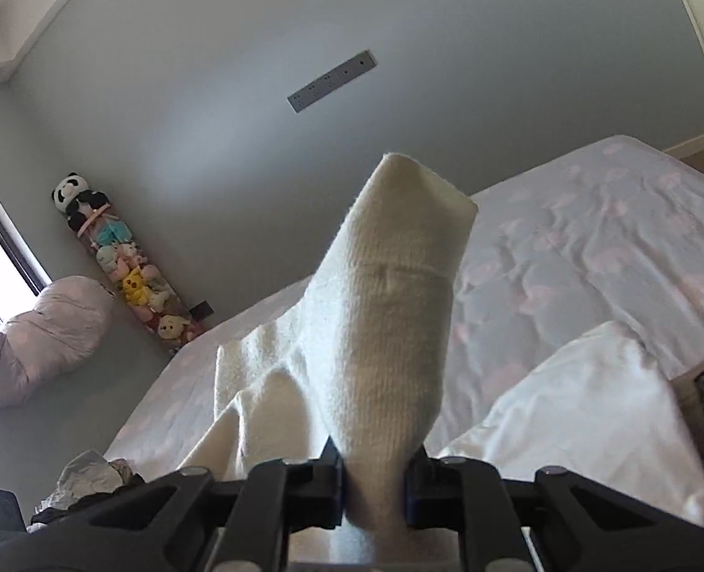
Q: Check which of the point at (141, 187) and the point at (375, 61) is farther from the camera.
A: The point at (141, 187)
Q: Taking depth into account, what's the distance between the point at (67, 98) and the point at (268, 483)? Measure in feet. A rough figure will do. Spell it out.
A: Ten feet
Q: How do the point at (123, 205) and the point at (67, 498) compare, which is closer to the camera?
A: The point at (67, 498)
